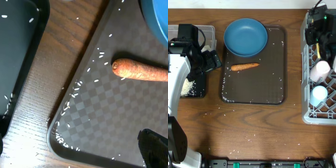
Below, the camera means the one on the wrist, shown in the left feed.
Input: Camera view: the orange-brown stick at column 146, row 71 left or right of the gripper? Answer in JSON.
Output: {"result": "right"}
Input: Check the distance from my fingertips to the serving tray at column 129, row 116. In centimetres, please. No need to be exact. Answer in JSON.
Output: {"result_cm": 20}
Input: State the lateral offset of the black tray at column 19, row 55 with respect to the gripper tips. In centimetres, please. No need to be exact. Answer in JSON. Positive means right.
Output: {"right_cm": -6}
Input: Estimate how far from the lens the black tray at column 19, row 55 is. In centimetres, please. No need to be exact. Answer in JSON.
Output: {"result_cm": 19}
